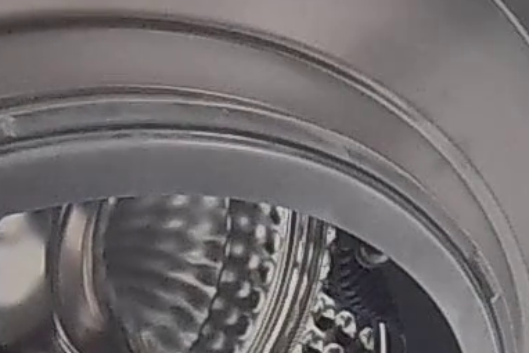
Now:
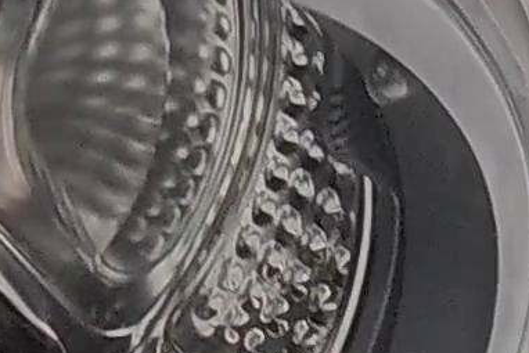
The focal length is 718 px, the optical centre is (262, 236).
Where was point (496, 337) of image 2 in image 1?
out of view
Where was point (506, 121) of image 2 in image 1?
[462, 281]
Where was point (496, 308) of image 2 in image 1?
out of view
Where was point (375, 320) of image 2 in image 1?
out of view
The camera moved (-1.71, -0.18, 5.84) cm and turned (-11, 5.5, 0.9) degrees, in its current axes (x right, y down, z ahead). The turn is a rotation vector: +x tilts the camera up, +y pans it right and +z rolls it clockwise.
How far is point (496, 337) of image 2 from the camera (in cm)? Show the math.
Match in image 1: out of view, so can't triangulate
Estimated depth ≈ 22.1 cm
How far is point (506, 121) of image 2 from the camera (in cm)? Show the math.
Match in image 1: (462, 281)
Lens distortion: too large to triangulate
Estimated depth ≈ 16.6 cm
